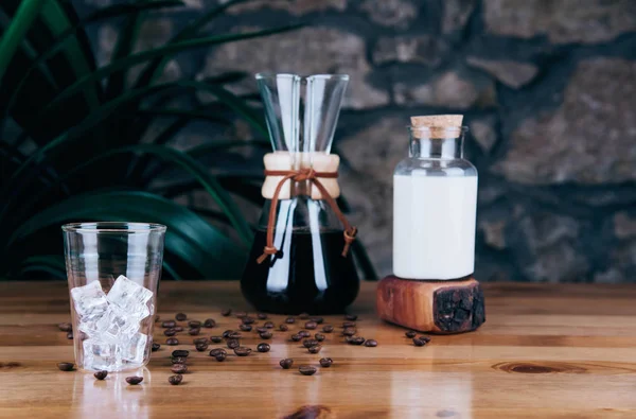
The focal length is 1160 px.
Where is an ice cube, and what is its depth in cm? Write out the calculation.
Pixel: (130, 297)
Edges: (113, 284), (149, 311)
Span in pixels = √((149 − 113)² + (311 − 284)²) = 45 px
Actual span ≈ 3.4 cm
Depth = focal length × actual span / span in pixels = 1160 × 3.4 / 45 = 87.6 cm
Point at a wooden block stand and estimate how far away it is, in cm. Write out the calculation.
Pixel: (431, 304)
Edges: (376, 299), (484, 309)
Span in pixels = √((484 − 376)² + (309 − 299)²) = 108 px
Actual span ≈ 9.6 cm
Depth = focal length × actual span / span in pixels = 1160 × 9.6 / 108 = 103.1 cm
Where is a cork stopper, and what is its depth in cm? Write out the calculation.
Pixel: (437, 125)
Edges: (412, 126), (460, 124)
Span in pixels = √((460 − 412)² + (126 − 124)²) = 48 px
Actual span ≈ 4.2 cm
Depth = focal length × actual span / span in pixels = 1160 × 4.2 / 48 = 101.5 cm
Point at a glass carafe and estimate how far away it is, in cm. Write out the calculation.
Pixel: (300, 204)
Edges: (300, 312), (302, 76)
Span in pixels = √((302 − 300)² + (312 − 76)²) = 236 px
Actual span ≈ 22.1 cm
Depth = focal length × actual span / span in pixels = 1160 × 22.1 / 236 = 108.6 cm
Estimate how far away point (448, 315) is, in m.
1.019
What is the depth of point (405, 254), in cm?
104.2
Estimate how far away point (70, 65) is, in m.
1.423
